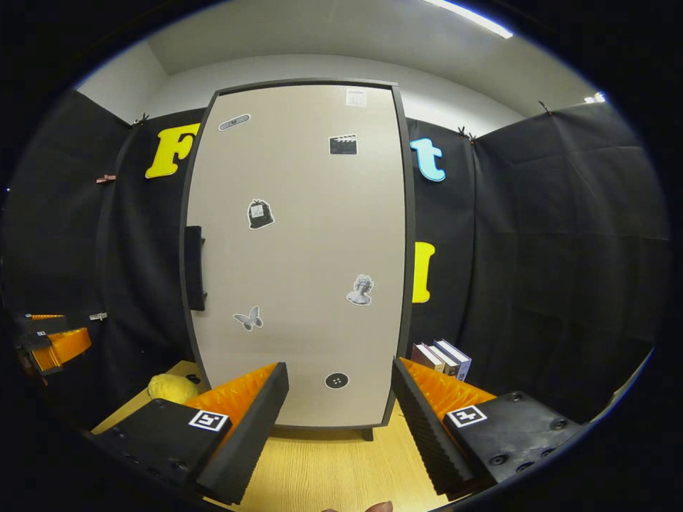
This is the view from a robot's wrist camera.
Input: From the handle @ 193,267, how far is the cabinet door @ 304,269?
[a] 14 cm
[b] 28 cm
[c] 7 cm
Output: a
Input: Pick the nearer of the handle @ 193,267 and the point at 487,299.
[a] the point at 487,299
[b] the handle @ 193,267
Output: b
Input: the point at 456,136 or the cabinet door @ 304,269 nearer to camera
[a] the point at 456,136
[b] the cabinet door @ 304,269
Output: b
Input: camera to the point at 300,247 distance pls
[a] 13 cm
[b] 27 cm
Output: b
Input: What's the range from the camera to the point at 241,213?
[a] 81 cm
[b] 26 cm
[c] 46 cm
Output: b
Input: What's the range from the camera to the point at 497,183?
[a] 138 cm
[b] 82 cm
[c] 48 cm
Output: b
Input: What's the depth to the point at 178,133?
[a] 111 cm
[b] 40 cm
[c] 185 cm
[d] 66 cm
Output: d
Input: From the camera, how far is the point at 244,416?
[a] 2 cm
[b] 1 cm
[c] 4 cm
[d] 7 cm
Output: d
